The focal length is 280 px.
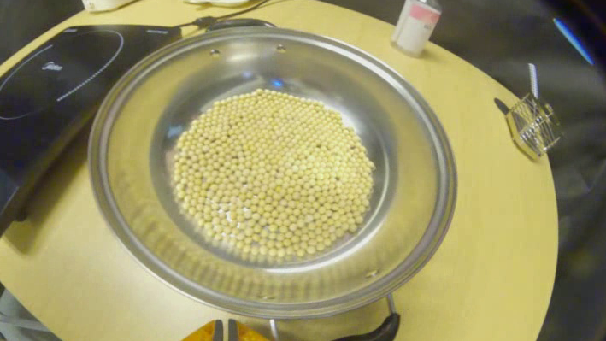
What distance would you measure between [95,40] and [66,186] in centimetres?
23.1

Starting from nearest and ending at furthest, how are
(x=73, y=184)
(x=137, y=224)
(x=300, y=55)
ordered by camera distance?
1. (x=137, y=224)
2. (x=73, y=184)
3. (x=300, y=55)

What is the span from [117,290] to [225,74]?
255mm

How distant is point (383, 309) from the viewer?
19.6 centimetres

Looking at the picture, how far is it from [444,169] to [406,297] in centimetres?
12.6

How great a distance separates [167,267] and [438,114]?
1.300 feet

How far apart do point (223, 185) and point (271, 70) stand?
0.15m

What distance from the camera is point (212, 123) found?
0.26 m

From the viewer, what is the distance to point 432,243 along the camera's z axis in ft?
0.56

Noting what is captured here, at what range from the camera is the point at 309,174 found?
9.88 inches

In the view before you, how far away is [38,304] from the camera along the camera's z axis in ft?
0.42

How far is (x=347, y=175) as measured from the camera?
25.7 centimetres

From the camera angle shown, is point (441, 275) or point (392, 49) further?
point (392, 49)

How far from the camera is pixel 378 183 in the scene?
25.7 centimetres

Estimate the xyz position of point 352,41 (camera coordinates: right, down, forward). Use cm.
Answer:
(10.3, -26.0, 43.7)

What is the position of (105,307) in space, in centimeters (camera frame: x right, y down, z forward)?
(-15.4, 12.3, 15.1)

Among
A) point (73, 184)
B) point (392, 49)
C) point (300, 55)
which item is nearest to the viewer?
point (73, 184)

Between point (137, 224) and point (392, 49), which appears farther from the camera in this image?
point (392, 49)

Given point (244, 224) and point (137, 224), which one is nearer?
point (137, 224)

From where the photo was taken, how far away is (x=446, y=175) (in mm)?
205

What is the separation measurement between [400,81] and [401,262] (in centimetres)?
18.7

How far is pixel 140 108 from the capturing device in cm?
20.1

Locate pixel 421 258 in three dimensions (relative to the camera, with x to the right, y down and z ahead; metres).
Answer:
(0.083, 0.060, 0.163)
